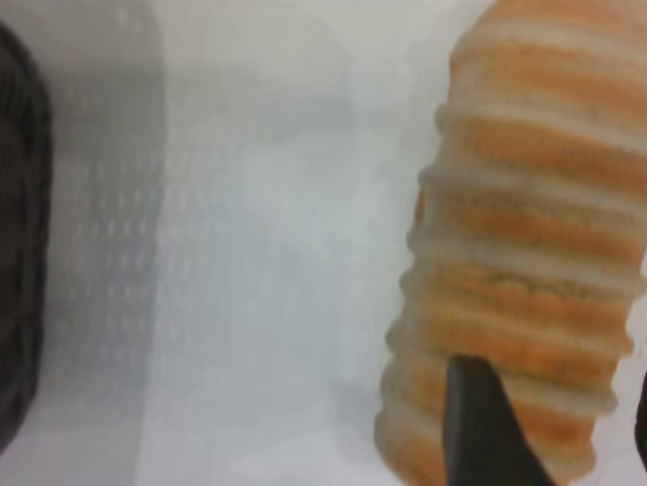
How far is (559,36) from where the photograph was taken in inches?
6.20

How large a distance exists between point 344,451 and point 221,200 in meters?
0.093

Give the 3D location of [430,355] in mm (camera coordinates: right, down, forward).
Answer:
(29, 28, 160)

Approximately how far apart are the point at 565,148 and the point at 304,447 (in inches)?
4.83

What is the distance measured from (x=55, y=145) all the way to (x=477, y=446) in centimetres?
18.3

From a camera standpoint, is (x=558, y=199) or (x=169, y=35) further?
(x=169, y=35)

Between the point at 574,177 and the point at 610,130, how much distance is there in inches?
0.63

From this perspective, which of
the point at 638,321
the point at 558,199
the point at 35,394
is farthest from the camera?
the point at 35,394

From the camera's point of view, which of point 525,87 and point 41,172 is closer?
point 525,87

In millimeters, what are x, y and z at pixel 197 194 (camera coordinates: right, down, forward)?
(-41, -18, 210)

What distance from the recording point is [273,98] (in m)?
0.207

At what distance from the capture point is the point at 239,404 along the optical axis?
0.680ft

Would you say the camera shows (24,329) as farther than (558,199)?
Yes

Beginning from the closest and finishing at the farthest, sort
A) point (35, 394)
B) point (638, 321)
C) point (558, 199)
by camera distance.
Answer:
point (558, 199) < point (638, 321) < point (35, 394)

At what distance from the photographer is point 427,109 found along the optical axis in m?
0.201

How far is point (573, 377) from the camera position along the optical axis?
0.155 meters

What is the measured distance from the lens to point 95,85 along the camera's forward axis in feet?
0.706

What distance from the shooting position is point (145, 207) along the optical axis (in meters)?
0.212

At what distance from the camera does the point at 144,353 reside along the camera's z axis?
8.34 inches

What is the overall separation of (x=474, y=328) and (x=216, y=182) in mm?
101

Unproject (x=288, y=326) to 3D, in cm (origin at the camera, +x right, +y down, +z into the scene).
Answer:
(-1.0, 2.6, 20.6)

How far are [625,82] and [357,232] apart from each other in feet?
0.287

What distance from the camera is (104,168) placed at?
0.214 meters
